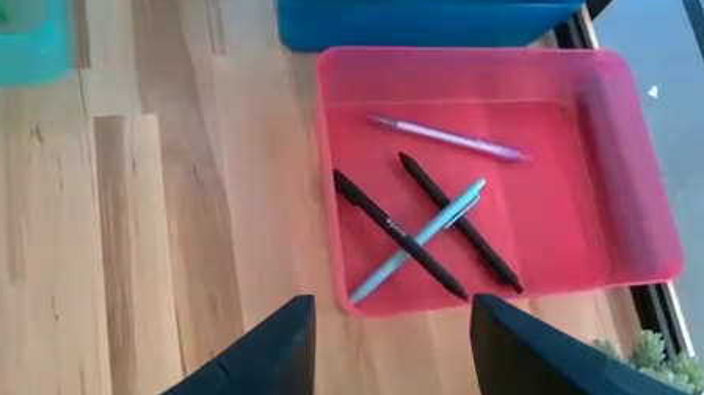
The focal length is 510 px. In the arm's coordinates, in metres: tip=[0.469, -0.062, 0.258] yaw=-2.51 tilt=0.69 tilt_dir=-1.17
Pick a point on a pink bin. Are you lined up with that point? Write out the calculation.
Pink bin: pixel (483, 181)
Where the gripper would land if lowered vertically: (295, 366)
Gap right in the image: about 0.141 m
Gap up in the image: about 0.141 m
Image right, in the arm's axes = (cos(yaw), sin(yaw)) = (cos(-2.51), sin(-2.51)) = (-0.807, -0.590)
Image up, in the arm's axes = (-sin(yaw), cos(yaw)) = (0.590, -0.807)
Move = gap right * image right + gap up * image up = 0.141 * (-0.807, -0.590) + 0.141 * (0.590, -0.807) = (-0.031, -0.197) m
New position = tip + move = (0.469, -0.062) + (-0.031, -0.197) = (0.438, -0.259) m
Distance to move = sqrt((-0.031)^2 + (-0.197)^2) = 0.199 m
Lined up (within 0.02 m)? 0.199 >= 0.02, so no
